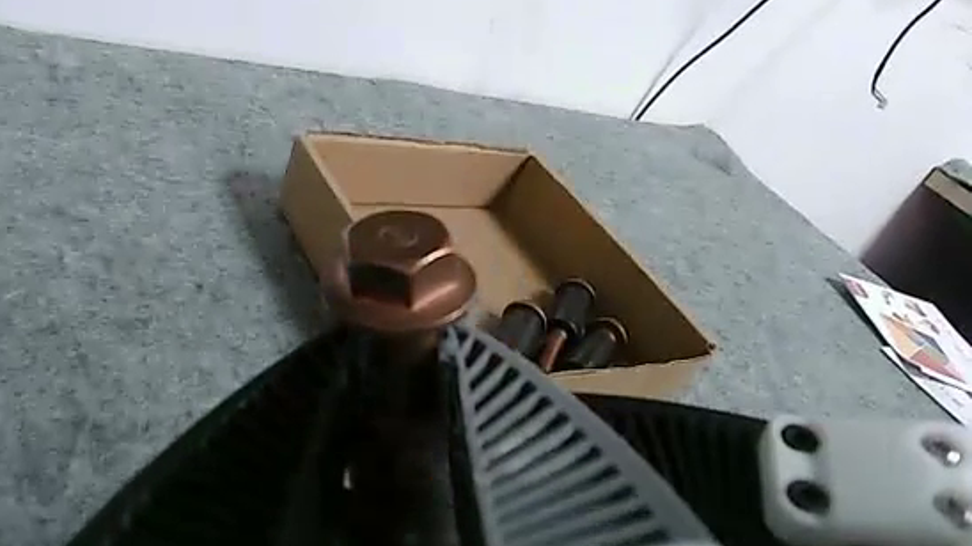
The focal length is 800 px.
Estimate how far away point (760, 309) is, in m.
0.51
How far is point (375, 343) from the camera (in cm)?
11.7
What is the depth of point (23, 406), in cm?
24.6
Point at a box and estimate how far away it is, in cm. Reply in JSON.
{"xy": [517, 224], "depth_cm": 45.7}
